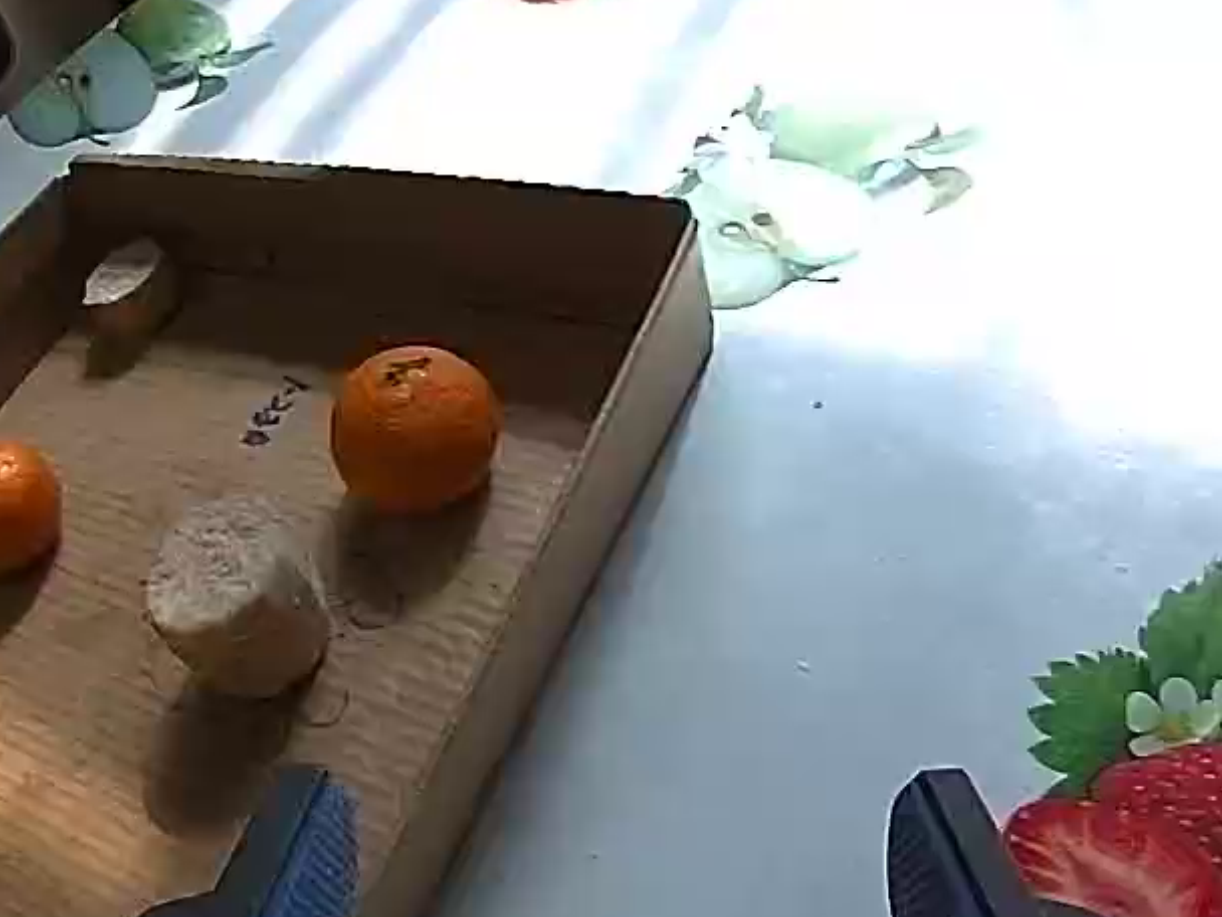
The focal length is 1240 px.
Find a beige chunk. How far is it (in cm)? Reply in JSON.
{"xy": [236, 610], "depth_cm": 21.5}
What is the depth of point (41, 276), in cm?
33.2
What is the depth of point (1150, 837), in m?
0.18
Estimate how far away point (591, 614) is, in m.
0.24
